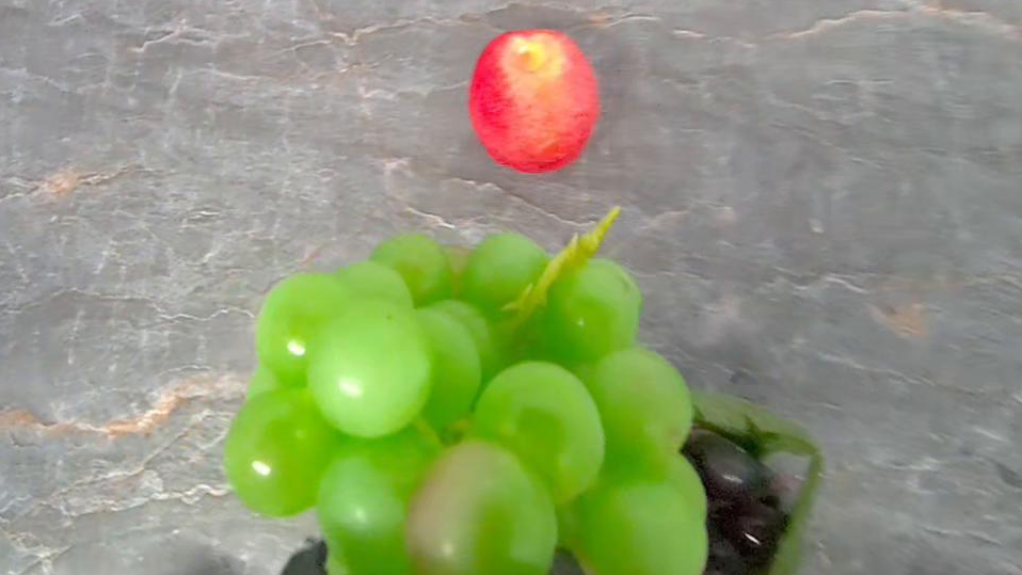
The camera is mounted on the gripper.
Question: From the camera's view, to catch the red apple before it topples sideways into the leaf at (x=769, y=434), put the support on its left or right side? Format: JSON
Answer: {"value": "right"}

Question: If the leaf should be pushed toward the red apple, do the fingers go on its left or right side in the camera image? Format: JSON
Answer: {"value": "right"}

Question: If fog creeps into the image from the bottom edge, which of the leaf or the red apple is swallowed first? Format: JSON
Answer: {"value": "the leaf"}

